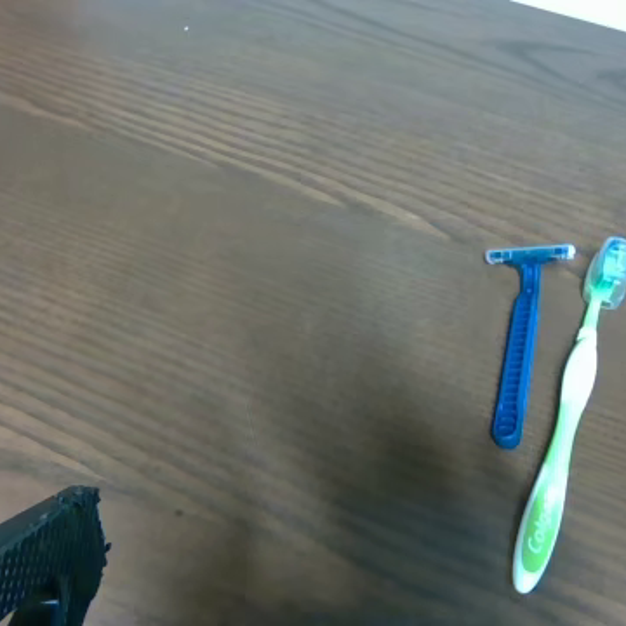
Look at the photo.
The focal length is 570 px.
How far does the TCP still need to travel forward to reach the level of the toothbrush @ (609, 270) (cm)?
About 19.5 cm.
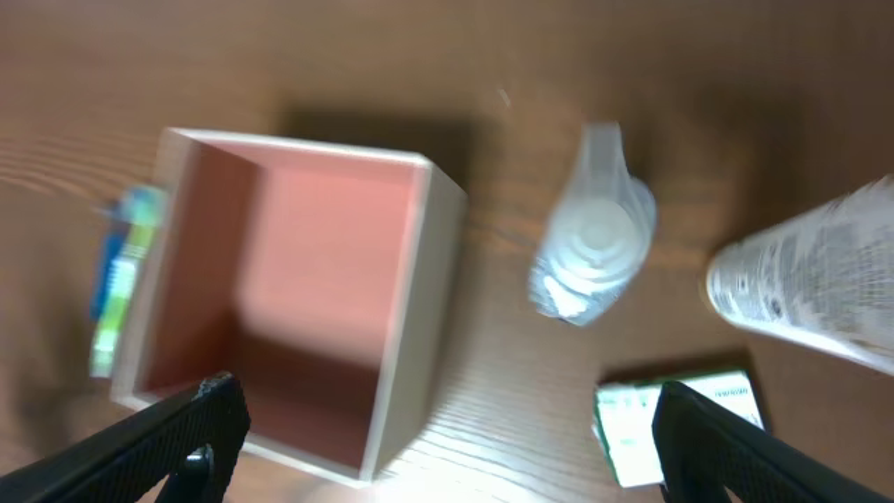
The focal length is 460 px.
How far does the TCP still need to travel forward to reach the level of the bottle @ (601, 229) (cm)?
About 11.0 cm.
